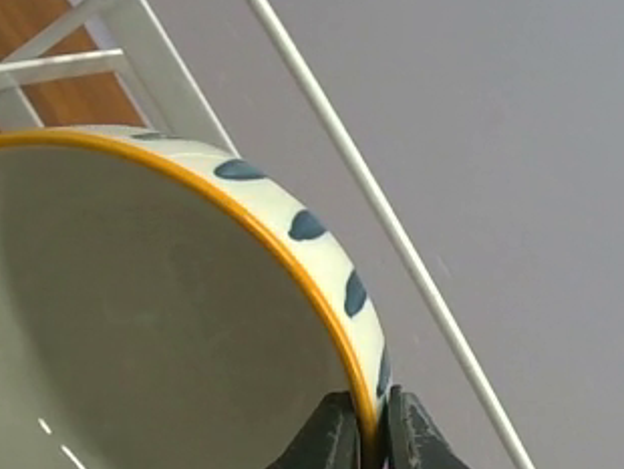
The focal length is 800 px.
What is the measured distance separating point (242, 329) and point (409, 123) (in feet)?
0.813

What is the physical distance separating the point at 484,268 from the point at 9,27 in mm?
249

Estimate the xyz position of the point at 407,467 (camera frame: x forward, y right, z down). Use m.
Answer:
(0.098, 0.012, 0.030)

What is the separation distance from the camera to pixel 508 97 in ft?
1.248

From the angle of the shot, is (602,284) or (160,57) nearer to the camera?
(160,57)

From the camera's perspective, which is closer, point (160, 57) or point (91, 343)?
point (91, 343)

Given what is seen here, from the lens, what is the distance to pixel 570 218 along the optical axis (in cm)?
38.6

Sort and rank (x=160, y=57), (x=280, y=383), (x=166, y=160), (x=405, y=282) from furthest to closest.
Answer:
(x=405, y=282) → (x=160, y=57) → (x=280, y=383) → (x=166, y=160)

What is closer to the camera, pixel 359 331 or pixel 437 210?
pixel 359 331

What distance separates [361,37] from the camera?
39.3 centimetres

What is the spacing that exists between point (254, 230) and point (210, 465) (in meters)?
0.072

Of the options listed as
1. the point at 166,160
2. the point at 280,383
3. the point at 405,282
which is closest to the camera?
the point at 166,160

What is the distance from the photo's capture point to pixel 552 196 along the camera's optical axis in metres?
0.385

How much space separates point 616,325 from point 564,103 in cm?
11.5

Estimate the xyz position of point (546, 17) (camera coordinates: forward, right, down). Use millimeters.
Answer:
(366, 108, -100)

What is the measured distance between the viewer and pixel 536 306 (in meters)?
0.401

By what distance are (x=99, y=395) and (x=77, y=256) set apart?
34 millimetres

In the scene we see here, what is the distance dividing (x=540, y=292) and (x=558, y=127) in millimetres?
84

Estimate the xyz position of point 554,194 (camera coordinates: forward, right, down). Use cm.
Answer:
(38.5, 12.0, -2.0)

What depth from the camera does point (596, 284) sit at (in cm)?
39.0

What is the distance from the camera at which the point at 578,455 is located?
413 mm

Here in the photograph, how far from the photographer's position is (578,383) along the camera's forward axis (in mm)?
404

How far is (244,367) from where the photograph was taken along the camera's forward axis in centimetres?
17.2
